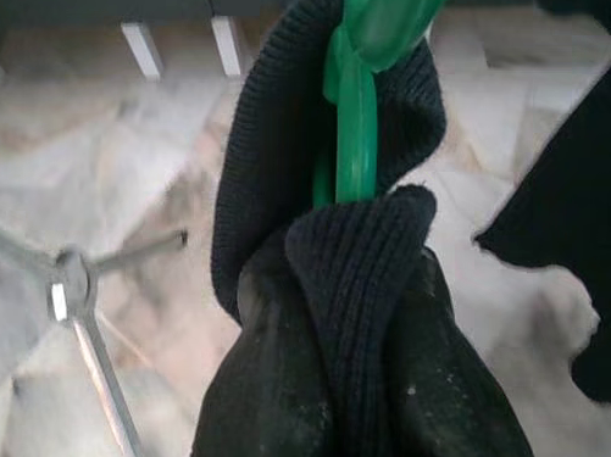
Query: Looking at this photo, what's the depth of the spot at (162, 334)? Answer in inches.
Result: About 30.9 inches from the camera.
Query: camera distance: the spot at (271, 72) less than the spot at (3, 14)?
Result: Yes
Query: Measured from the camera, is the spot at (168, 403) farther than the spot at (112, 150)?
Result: No
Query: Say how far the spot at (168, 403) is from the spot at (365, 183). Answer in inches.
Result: My estimate is 29.2 inches.
